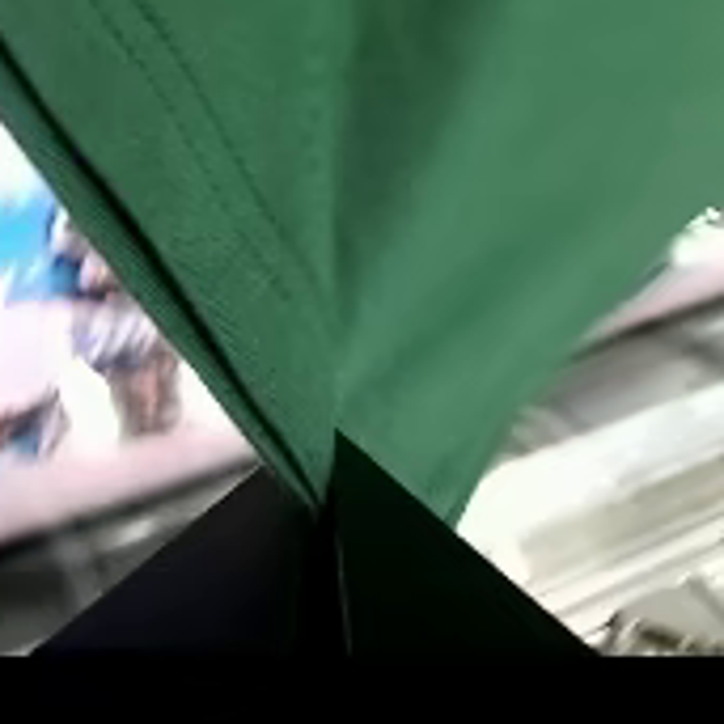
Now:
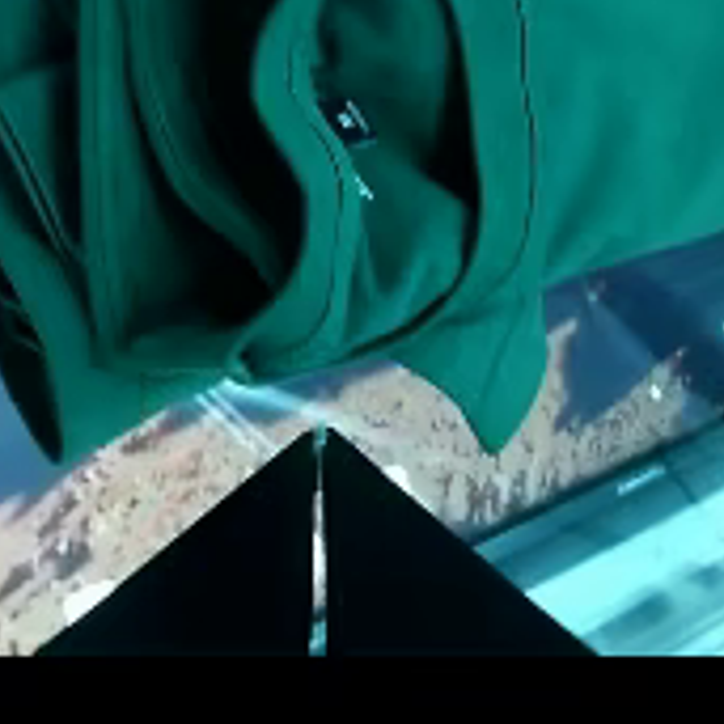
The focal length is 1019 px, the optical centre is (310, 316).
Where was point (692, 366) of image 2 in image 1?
out of view
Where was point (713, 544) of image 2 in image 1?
out of view
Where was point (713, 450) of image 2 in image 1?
out of view
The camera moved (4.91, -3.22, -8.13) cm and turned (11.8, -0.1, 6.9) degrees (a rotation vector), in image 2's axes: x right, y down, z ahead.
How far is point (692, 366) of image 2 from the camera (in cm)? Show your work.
Match in image 1: out of view, so can't triangulate
Estimated depth ≈ 47.6 cm
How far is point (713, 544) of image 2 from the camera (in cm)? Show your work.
Match in image 1: out of view, so can't triangulate
Estimated depth ≈ 51.1 cm
